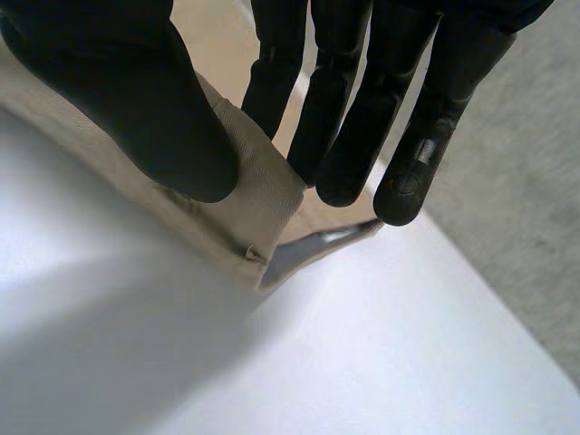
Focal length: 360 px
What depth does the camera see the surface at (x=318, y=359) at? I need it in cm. 23.7 cm
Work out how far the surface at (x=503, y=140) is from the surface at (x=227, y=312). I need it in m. 0.549 m
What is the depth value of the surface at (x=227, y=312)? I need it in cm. 21.9 cm
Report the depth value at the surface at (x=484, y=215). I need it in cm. 60.2 cm
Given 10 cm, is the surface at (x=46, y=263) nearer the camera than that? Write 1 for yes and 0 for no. 0
